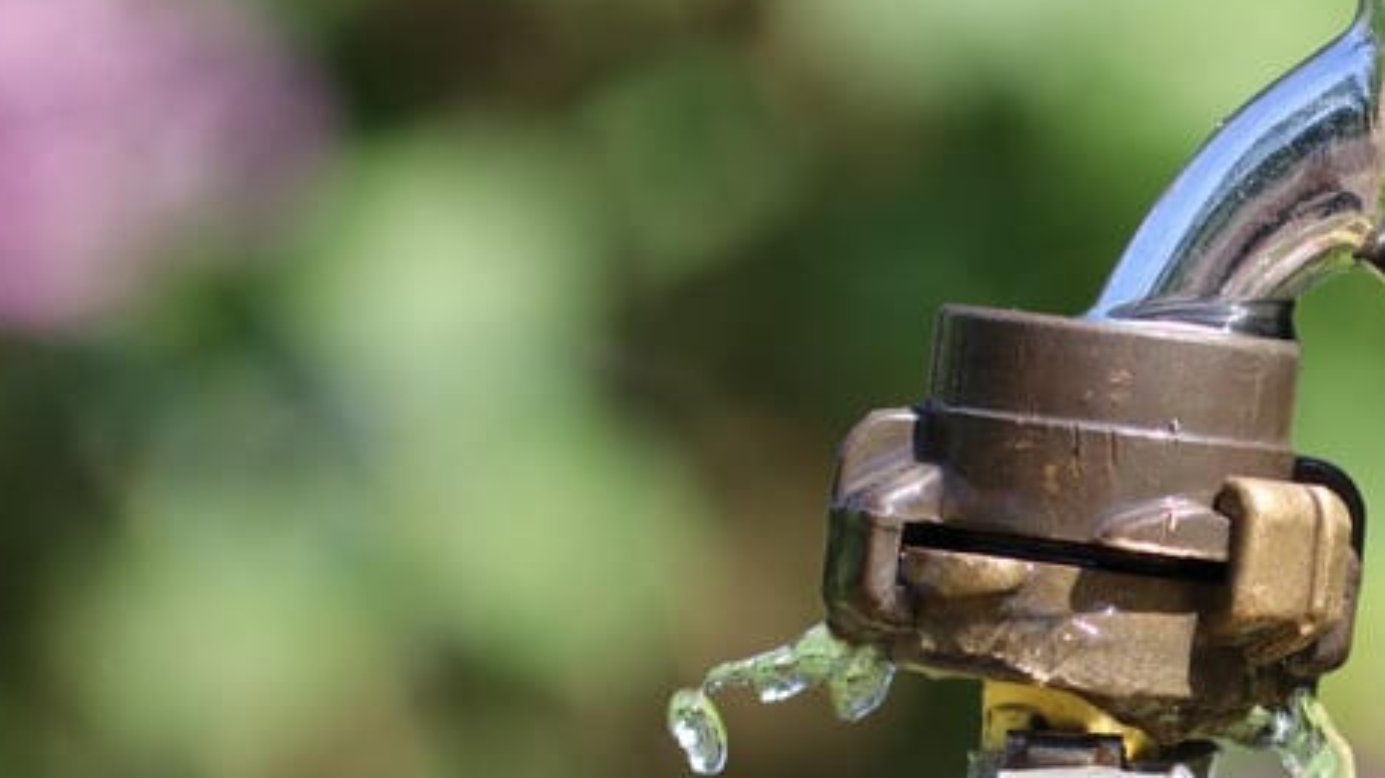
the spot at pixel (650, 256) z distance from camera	98.9 centimeters
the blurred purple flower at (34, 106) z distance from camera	94.4 centimeters
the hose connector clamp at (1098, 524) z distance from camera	45.8 centimeters
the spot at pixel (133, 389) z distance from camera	95.3 centimeters
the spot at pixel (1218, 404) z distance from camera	46.1 centimeters
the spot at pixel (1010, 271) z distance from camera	92.7 centimeters
